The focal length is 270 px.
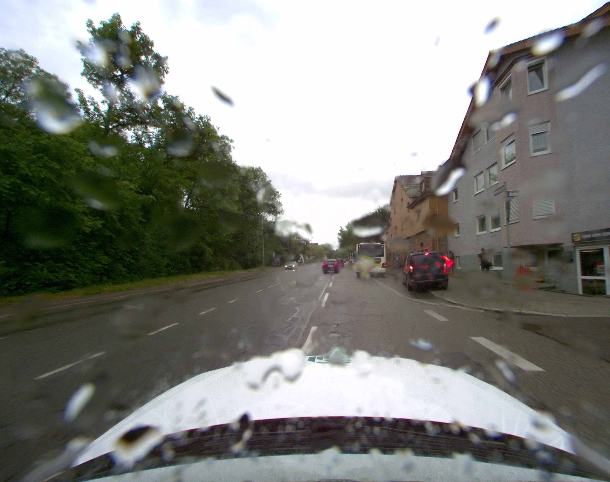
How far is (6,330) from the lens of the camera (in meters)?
7.03

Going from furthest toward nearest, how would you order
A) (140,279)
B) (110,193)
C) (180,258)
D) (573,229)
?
(180,258) > (140,279) > (110,193) > (573,229)

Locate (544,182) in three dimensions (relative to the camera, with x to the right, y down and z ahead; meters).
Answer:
(10.39, -2.52, 10.81)

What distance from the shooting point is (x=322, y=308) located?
810 centimetres

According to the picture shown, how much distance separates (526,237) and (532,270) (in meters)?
2.35

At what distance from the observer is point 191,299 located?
11.0 meters

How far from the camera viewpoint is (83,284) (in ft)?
53.2

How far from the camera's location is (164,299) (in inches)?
467

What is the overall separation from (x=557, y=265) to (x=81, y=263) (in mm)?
23377

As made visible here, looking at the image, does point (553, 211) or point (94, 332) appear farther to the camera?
point (553, 211)

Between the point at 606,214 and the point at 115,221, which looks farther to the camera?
the point at 115,221

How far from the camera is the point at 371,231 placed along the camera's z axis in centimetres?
5094

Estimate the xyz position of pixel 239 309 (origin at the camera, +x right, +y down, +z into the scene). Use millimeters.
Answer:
(-1957, 2089, 8241)

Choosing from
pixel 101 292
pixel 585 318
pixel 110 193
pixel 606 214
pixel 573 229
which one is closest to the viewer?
pixel 585 318

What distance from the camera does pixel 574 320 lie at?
5510 millimetres

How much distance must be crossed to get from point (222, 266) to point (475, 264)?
27531 millimetres

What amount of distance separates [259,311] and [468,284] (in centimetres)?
1076

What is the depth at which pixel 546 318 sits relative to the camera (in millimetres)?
5903

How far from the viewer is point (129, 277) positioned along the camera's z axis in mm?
19944

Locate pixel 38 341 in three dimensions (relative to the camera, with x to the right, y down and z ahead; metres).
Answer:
(-5.28, 1.99, 5.67)

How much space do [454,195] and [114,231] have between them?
24450mm

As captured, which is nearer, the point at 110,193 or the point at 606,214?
the point at 606,214

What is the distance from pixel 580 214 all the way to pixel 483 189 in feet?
23.7
